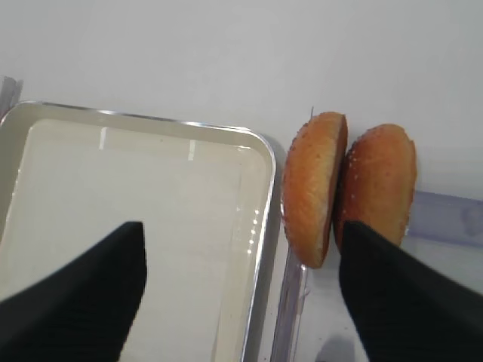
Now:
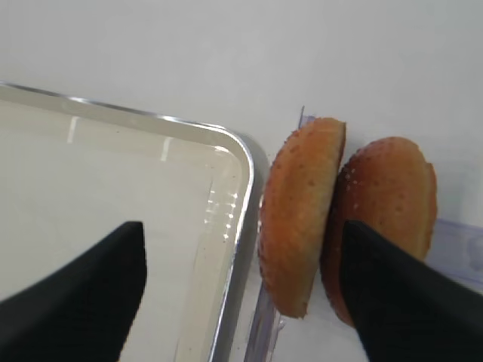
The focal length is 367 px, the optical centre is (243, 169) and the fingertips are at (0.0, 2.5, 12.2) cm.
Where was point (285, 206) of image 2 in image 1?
[300, 175]
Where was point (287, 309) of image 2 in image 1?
[308, 257]
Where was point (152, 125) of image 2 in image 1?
[185, 131]
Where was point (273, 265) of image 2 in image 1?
[294, 221]
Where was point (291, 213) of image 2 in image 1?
[304, 179]
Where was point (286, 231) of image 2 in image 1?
[301, 192]
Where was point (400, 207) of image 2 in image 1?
[388, 172]
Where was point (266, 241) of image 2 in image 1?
[287, 204]
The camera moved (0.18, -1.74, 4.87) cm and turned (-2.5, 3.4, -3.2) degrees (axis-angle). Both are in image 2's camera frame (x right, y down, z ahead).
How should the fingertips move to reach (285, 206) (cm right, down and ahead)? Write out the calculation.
In image 1: (300, 175)
Lens distortion: small
Corrected for the turn = (300, 175) rotated by (2.5, -3.4, 3.2) degrees = (278, 162)
Shift in y = 162 - 206 = -44 px
Pixels from centre = 162 - 169 = -7 px
Depth = (focal length * move down - pixels from centre * move ahead) / shift = (367 * (-1.74) - (-7) * 4.87) / (-44) = (-638.58 - (-34.09)) / (-44) = -604.49 / (-44) = 13.7 cm
Right of the camera = (x - centre x) * depth / focal length = (285 - 243) * 13.7 / 367 = 1.6 cm
Down from the camera = (y - centre y) * depth / focal length = (206 - 169) * 13.7 / 367 = 1.4 cm
From the fingertips = (right, down, depth) - fingertips = (1.6, 1.4, 13.7) - (0.0, 2.5, 12.2) = (1.6, -1.1, 1.5) cm
Between the fingers? no
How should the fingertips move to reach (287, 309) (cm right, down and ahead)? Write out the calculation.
In image 1: (308, 257)
Lens distortion: small
Corrected for the turn = (308, 257) rotated by (2.5, -3.4, 3.2) degrees = (281, 242)
Shift in y = 242 - 309 = -67 px
Pixels from centre = 242 - 169 = 73 px
Depth = (focal length * move down - pixels from centre * move ahead) / shift = (367 * (-1.74) - 73 * 4.87) / (-67) = (-638.58 - 355.51) / (-67) = -994.09 / (-67) = 14.8 cm
Right of the camera = (x - centre x) * depth / focal length = (287 - 243) * 14.8 / 367 = 1.8 cm
Down from the camera = (y - centre y) * depth / focal length = (309 - 169) * 14.8 / 367 = 5.6 cm
From the fingertips = (right, down, depth) - fingertips = (1.8, 5.6, 14.8) - (0.0, 2.5, 12.2) = (1.8, 3.1, 2.6) cm
Between the fingers? no
